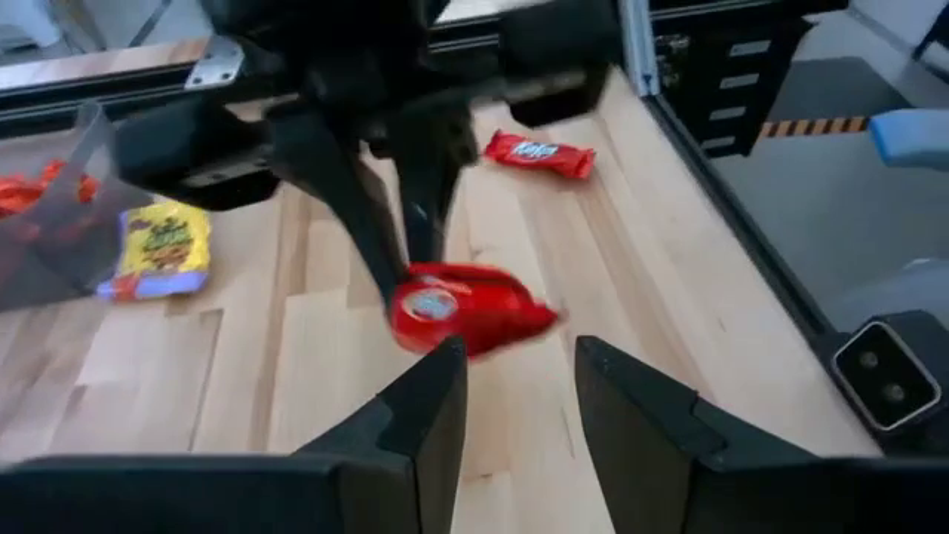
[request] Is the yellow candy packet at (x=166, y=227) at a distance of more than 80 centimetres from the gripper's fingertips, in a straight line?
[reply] no
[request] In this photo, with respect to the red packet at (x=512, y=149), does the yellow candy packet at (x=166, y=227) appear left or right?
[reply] left
